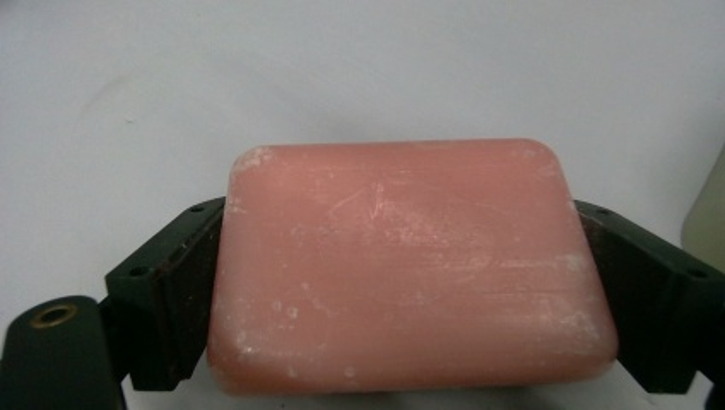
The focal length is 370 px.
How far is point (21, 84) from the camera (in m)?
0.13
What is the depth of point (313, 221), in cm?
7.2
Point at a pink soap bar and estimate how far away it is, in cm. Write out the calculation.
Pixel: (409, 279)
Opposite edges: (218, 271), (593, 260)
Size in the image = sqrt((593 - 218)**2 + (271 - 260)**2) = 375 px
Physical size ~ 7.0 cm
Depth = focal length * physical size / size in the image = 370 * 7.0 / 375 = 6.9 cm
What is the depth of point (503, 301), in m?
0.06
